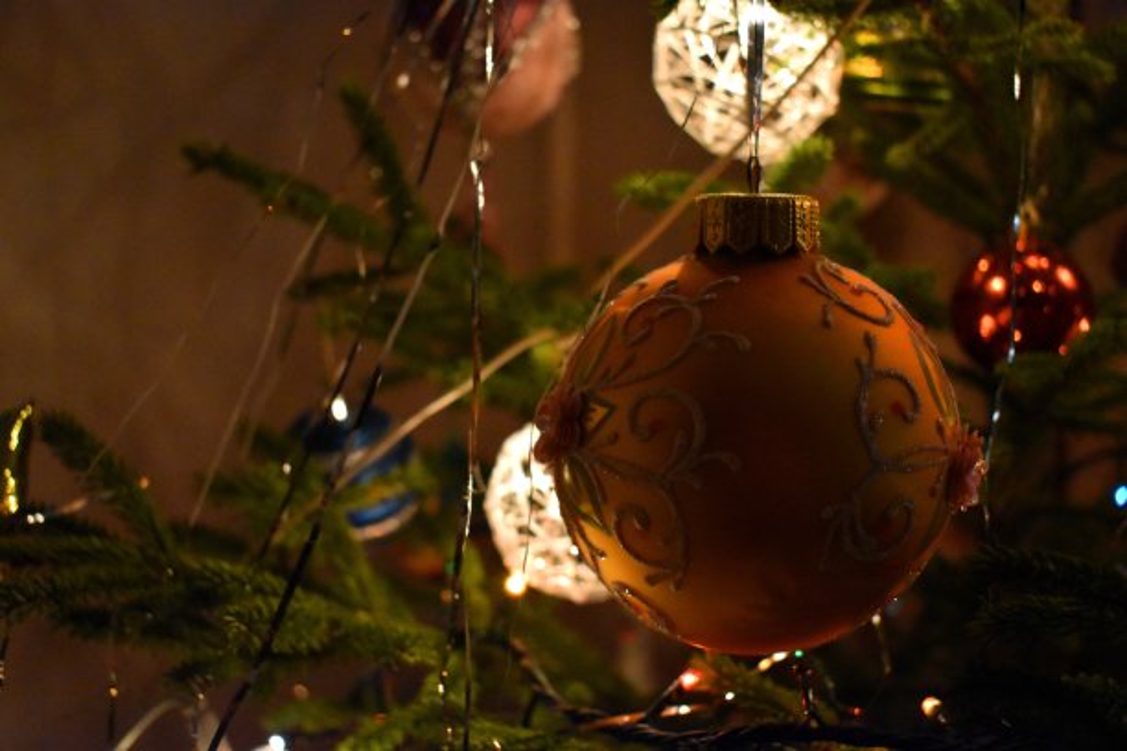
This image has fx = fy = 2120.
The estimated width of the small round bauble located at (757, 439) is 83 mm.
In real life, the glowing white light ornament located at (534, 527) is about 42 mm long.
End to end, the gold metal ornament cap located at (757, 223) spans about 24 mm.
